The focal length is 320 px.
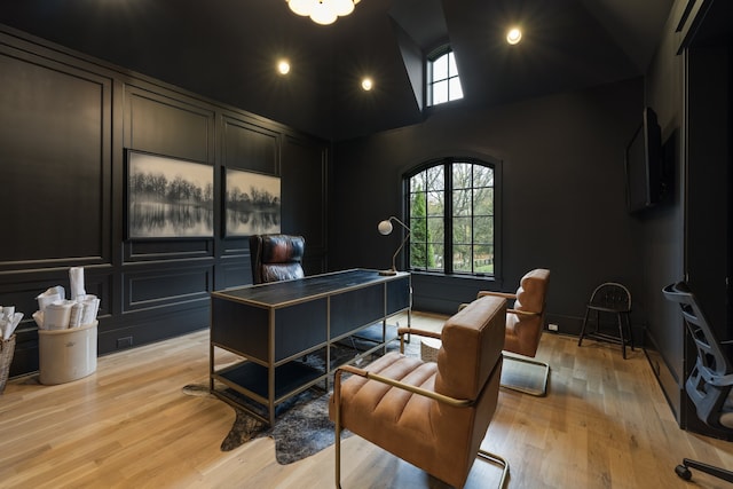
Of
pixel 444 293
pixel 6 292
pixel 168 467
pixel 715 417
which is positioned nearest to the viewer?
pixel 715 417

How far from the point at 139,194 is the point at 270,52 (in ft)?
7.87

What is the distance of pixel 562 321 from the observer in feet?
12.6

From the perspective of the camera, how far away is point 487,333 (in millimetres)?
1196

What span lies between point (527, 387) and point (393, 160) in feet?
12.3

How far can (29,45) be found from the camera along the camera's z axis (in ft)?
8.80

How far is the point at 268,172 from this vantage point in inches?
189

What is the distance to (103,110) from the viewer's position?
3127 millimetres

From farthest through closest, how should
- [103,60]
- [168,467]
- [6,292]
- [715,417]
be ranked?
[103,60] → [6,292] → [168,467] → [715,417]

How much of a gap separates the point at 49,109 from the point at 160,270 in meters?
1.74

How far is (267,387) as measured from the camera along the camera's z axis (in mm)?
2230

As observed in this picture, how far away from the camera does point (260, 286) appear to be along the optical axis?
262cm

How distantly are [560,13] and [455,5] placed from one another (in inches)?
43.6

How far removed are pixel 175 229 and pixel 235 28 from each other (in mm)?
2413

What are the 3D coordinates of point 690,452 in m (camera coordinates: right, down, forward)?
(1.81, 1.17, 1.80)

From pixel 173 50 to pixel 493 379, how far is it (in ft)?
14.0

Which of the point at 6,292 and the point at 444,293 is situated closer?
the point at 6,292

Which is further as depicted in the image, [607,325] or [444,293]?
[444,293]

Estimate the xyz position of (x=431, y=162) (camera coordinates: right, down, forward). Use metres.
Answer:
(0.99, -1.26, 4.91)

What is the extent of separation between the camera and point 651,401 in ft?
7.65

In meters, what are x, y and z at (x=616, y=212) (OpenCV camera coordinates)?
(2.78, -0.36, 3.56)

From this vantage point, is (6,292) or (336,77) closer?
(6,292)

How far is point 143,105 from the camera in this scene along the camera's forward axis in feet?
11.2
